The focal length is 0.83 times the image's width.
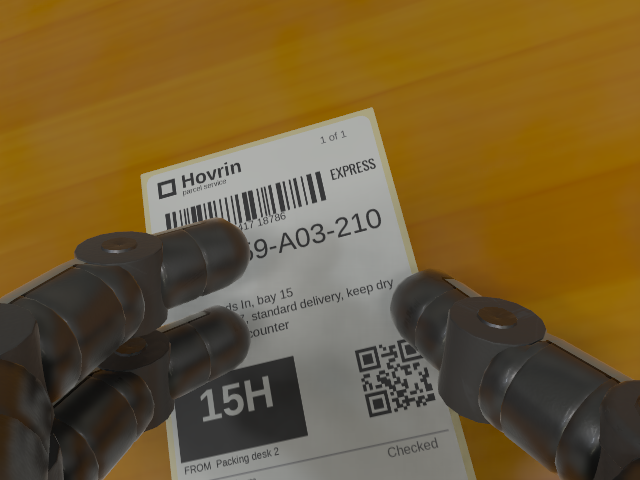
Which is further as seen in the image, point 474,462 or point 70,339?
point 474,462

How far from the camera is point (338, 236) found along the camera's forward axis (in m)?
0.158

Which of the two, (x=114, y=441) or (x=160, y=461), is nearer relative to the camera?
(x=114, y=441)

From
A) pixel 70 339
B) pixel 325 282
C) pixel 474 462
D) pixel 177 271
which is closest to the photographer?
pixel 70 339

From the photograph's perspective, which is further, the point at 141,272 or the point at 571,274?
the point at 571,274

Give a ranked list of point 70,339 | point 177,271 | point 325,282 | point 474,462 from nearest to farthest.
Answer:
point 70,339 → point 177,271 → point 474,462 → point 325,282

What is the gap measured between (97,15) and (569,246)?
0.186 metres

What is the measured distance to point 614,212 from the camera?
0.476 ft

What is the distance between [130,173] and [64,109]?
41mm

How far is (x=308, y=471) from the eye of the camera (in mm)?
140

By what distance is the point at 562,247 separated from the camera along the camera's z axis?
0.145 m

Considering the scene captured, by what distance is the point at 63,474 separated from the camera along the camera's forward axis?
85mm

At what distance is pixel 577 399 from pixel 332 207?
0.302 feet

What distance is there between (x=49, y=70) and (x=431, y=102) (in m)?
0.143

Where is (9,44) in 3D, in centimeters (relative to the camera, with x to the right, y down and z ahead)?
(-12.2, -7.7, 20.8)

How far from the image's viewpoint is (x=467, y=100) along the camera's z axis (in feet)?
0.536

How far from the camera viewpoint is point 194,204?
170 mm

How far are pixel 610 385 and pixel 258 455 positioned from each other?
93 mm

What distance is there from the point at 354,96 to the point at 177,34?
72 millimetres

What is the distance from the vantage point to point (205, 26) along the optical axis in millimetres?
192

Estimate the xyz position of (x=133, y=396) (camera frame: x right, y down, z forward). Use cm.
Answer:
(-3.6, 3.0, 10.2)

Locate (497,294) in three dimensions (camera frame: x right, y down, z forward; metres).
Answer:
(0.048, 0.015, 0.145)

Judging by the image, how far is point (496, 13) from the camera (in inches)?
6.70
